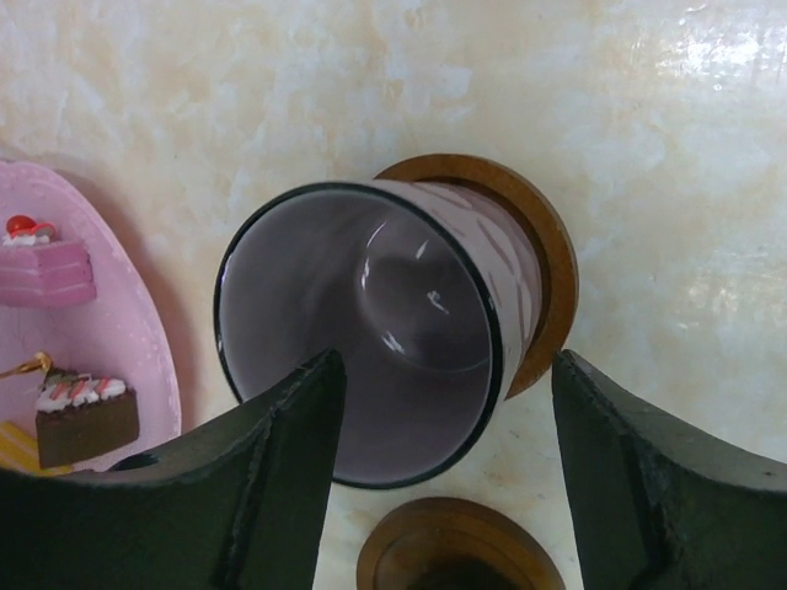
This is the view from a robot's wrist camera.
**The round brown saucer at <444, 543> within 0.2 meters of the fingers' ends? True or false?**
True

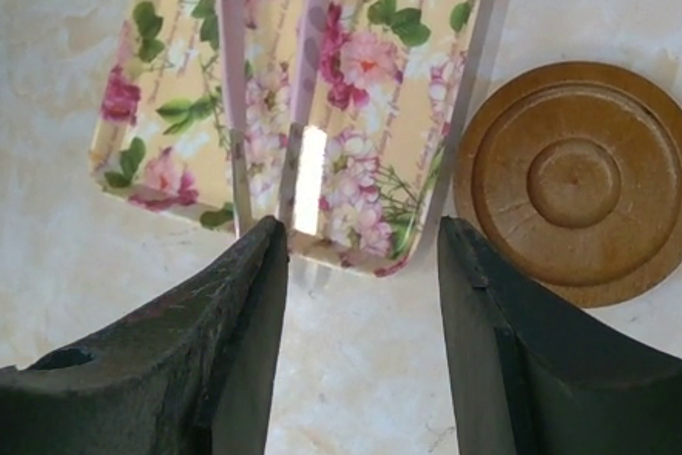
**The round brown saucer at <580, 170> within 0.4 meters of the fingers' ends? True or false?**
True

